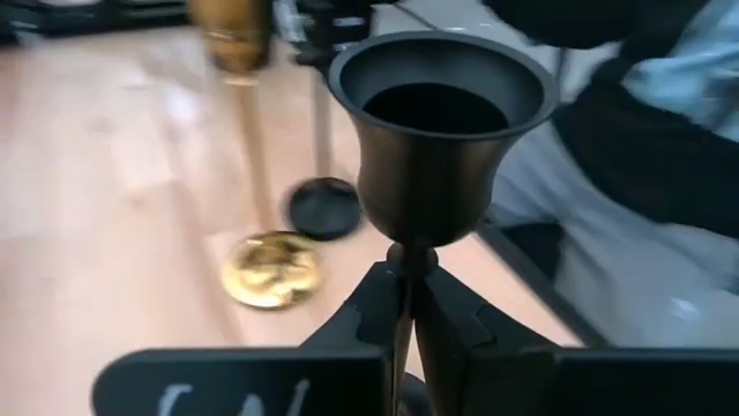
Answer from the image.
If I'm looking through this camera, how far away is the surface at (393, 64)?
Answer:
The surface at (393, 64) appears at a camera distance of 3.4 in.
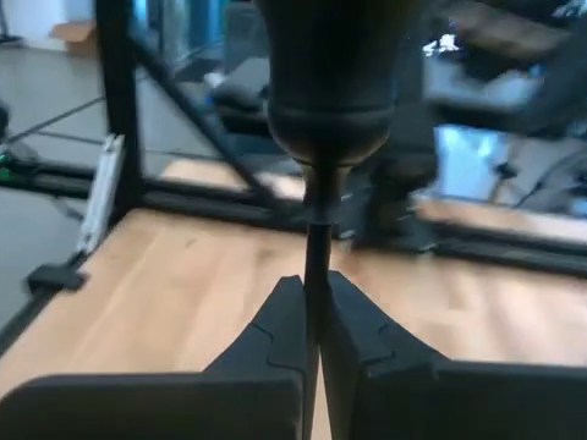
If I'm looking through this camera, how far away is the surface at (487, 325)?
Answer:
The surface at (487, 325) appears at a camera distance of 17.6 in.
